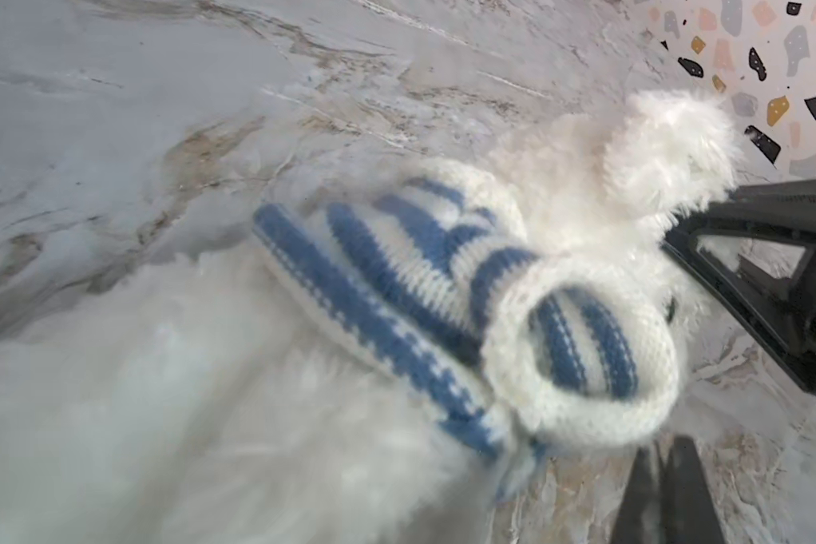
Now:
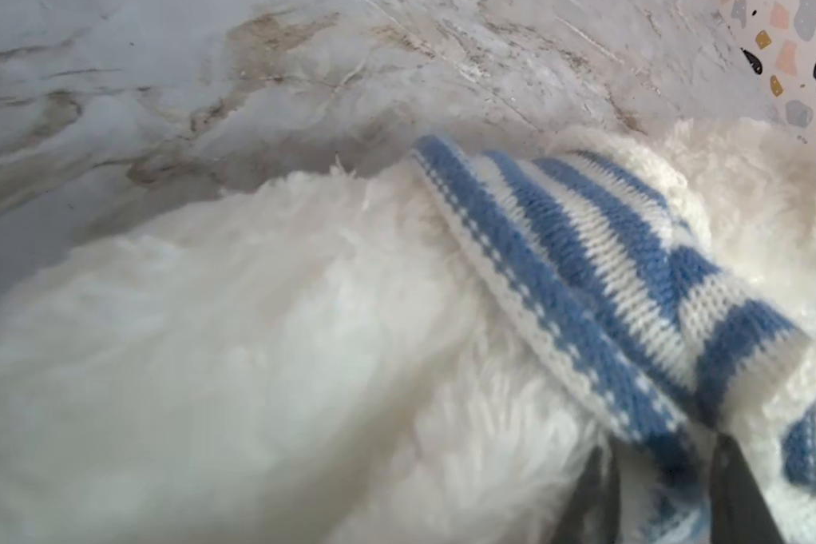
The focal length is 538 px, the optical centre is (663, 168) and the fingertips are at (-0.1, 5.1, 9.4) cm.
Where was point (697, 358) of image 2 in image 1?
[467, 298]
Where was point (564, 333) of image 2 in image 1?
[348, 317]
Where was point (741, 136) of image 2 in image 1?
[555, 129]
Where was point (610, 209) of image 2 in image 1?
[407, 216]
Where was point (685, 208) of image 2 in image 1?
[490, 199]
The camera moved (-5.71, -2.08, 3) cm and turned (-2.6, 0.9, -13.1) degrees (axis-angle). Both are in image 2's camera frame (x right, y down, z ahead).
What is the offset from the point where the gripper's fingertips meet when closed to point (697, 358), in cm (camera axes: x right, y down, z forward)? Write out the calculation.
In image 1: (467, 298)
Lens distortion: small
Without the rotation = (467, 298) rotated by (2.6, -0.9, 13.1) degrees = (437, 225)
Shift in x = 437 - 697 = -260 px
Pixels from centre = 437 - 663 = -226 px
Depth = (focal length * move right - pixels from centre * move ahead) / shift = (538 * (-5.71) - (-226) * 3) / (-260) = (-3071.98 - (-678)) / (-260) = -2393.98 / (-260) = 9.2 cm
Right of the camera: about 0.6 cm
Down from the camera: about 3.0 cm
Offset = (right, down, depth) - fingertips = (0.6, 3.0, 9.2) - (-0.1, 5.1, 9.4) = (0.7, -2.1, -0.2) cm
Between the fingers? no
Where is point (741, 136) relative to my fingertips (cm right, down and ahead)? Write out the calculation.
In image 1: (555, 129)
Lens distortion: small
Without the rotation = (555, 129) rotated by (2.6, -0.9, 13.1) degrees = (560, 80)
Shift in x = 560 - 741 = -181 px
Pixels from centre = 560 - 663 = -103 px
Depth = (focal length * move right - pixels from centre * move ahead) / shift = (538 * (-5.71) - (-103) * 3) / (-181) = (-3071.98 - (-309)) / (-181) = -2762.98 / (-181) = 15.3 cm
Right of the camera = (x - centre x) * depth / focal length = (741 - 663) * 15.3 / 538 = 2.2 cm
Down from the camera = (y - centre y) * depth / focal length = (136 - 168) * 15.3 / 538 = -0.9 cm
Offset = (right, down, depth) - fingertips = (2.2, -0.9, 15.3) - (-0.1, 5.1, 9.4) = (2.3, -6.0, 5.9) cm
Between the fingers? no
